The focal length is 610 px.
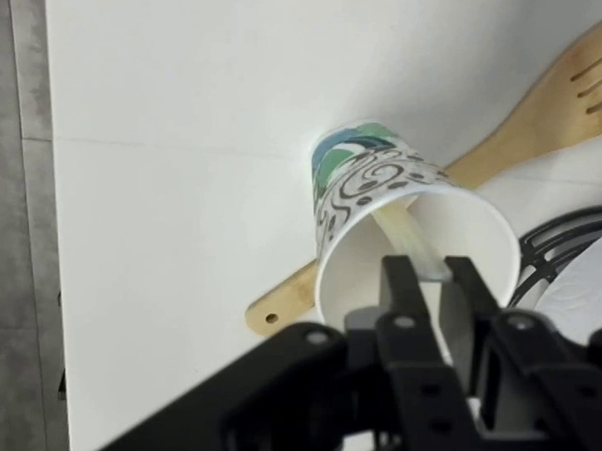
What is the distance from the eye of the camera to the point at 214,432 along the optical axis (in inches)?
3.65

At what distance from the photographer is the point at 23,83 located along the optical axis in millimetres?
1102

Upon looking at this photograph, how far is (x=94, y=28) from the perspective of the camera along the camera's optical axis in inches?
11.39

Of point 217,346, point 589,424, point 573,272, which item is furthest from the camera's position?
point 217,346

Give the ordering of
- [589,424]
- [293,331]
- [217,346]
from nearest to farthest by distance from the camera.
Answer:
[589,424] < [293,331] < [217,346]

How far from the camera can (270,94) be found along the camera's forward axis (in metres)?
0.316

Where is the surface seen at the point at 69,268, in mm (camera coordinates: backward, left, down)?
(-350, 132, 25)

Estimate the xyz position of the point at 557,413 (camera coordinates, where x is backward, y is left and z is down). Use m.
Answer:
(-0.092, -0.039, 0.029)

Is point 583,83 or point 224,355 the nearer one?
point 583,83

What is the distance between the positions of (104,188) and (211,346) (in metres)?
0.127

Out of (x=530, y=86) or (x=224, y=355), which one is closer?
(x=530, y=86)

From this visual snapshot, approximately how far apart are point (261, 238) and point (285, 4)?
0.131m

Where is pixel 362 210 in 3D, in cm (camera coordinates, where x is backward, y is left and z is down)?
(-21.4, -2.2, -0.5)

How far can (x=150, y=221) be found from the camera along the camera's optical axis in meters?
0.343

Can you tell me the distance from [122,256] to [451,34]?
0.709 ft

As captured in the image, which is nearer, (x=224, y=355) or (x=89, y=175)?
(x=89, y=175)

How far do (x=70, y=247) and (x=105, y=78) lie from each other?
0.099m

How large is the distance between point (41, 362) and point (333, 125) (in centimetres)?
129.9

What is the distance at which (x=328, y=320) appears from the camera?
9.80 inches

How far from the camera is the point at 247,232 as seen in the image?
355mm

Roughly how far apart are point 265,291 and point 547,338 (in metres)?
0.266

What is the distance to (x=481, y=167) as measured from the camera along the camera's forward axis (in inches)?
13.73

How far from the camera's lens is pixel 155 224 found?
34.4cm
